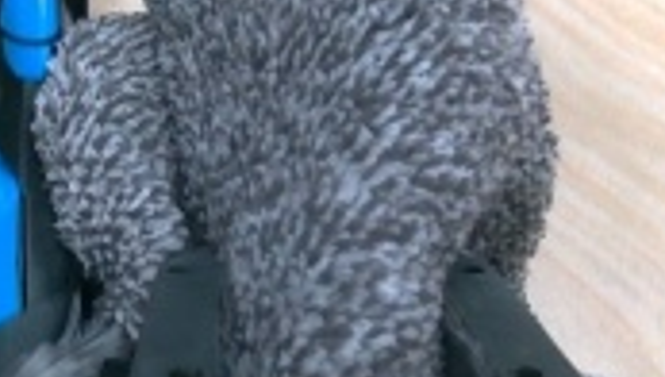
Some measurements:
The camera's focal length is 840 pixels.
How far is the bunched grey fleecy cloth at 336,94 from where the picture was taken?
A. 0.051 meters
B. 0.079 meters

B. 0.079 meters

How far is pixel 217,344 from where the picture was taken?
A. 0.033 meters
B. 0.069 meters
C. 0.143 meters

B. 0.069 meters

How far is pixel 86,298 from where the picture was taken?
A. 0.092 meters
B. 0.148 meters
C. 0.058 meters

A. 0.092 meters

How far is pixel 370,171 from where the picture was taken?
A. 0.075 meters
B. 0.041 meters
C. 0.138 meters
D. 0.022 meters

A. 0.075 meters

How far is pixel 605,344 from where the picture was taken?
A. 0.213 meters
B. 0.134 meters

B. 0.134 meters

How far is pixel 405,167 from where the picture was taken?
A. 0.076 meters
B. 0.117 meters

A. 0.076 meters

